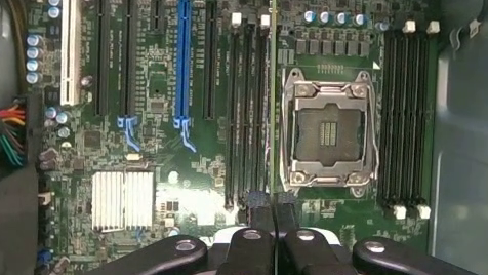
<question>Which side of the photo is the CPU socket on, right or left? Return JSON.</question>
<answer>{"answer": "right"}</answer>
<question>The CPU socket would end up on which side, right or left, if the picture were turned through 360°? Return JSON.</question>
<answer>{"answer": "right"}</answer>
